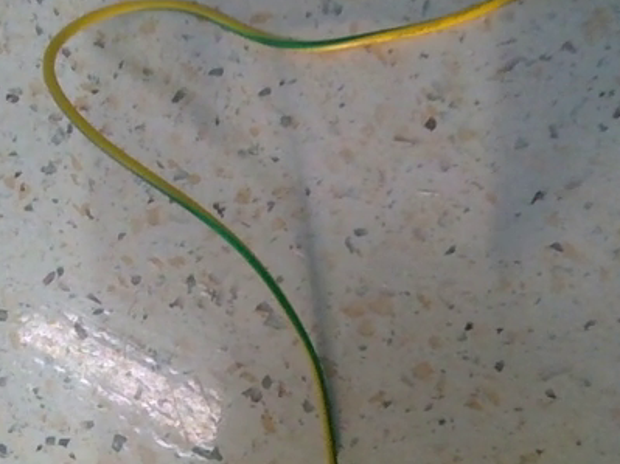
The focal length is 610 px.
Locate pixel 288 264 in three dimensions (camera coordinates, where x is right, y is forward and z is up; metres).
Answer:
(-0.004, 0.110, -0.006)

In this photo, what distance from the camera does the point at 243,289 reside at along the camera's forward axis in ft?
0.365

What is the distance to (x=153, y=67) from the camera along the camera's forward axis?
0.116 m

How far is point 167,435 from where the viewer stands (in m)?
0.113

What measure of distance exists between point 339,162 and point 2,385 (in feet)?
0.261

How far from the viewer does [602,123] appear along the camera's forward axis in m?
0.100

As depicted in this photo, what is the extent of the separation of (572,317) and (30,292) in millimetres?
101

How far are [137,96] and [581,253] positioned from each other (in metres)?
0.084

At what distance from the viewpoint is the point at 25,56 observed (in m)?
0.122

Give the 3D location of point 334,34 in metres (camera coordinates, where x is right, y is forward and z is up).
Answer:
(0.004, 0.110, 0.035)

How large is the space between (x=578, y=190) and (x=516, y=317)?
0.078ft

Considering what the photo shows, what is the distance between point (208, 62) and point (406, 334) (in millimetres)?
61

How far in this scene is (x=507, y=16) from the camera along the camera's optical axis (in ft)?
0.340

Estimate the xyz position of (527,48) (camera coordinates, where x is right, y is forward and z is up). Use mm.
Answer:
(37, 103, 31)

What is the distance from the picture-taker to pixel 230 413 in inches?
4.36

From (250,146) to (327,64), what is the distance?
2.0 centimetres

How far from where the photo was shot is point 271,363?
4.32 inches

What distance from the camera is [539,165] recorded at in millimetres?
102
